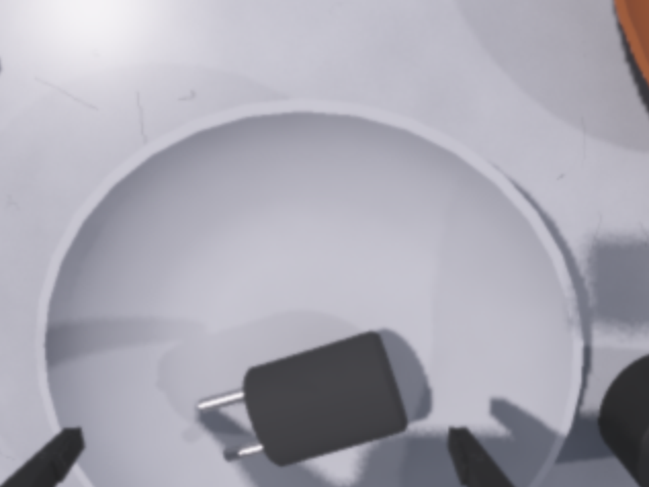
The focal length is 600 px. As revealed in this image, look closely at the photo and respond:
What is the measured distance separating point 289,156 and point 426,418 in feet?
0.314

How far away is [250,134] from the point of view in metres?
0.149

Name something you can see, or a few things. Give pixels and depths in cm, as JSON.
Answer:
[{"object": "plug", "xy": [318, 402], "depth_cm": 16.0}, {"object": "bowl", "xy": [281, 277], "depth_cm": 18.0}]

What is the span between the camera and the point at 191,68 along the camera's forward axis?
0.170 meters

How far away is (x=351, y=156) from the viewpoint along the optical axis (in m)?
0.158

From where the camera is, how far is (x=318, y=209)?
17.3 cm

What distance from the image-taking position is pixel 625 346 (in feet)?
0.620

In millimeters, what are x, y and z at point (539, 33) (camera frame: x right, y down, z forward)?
(65, -64, 167)

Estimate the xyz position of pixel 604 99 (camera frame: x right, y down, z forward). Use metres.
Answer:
(0.088, -0.045, 0.171)

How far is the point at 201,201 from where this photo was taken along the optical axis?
166 mm

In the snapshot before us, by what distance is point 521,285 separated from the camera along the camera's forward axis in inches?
6.41

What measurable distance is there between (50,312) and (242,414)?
0.071 meters

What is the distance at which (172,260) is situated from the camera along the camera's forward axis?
0.572 feet
